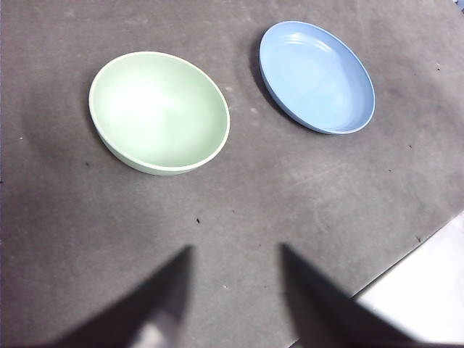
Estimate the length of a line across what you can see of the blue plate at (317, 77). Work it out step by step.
True size ≈ 20.0 cm
Opposite edges: (267, 30), (364, 127)
Apparent size = √((364 - 267)² + (127 - 30)²) = 137 px
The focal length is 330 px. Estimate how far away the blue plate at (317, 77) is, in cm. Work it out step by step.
Depth = focal length × true size / apparent size = 330 × 20.0 / 137 = 48.2 cm
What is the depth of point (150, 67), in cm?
35.3
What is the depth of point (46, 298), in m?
0.27
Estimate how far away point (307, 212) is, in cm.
40.9
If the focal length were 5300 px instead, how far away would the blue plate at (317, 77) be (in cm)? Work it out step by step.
Depth = focal length × true size / apparent size = 5300 × 20.0 / 137 = 773.7 cm
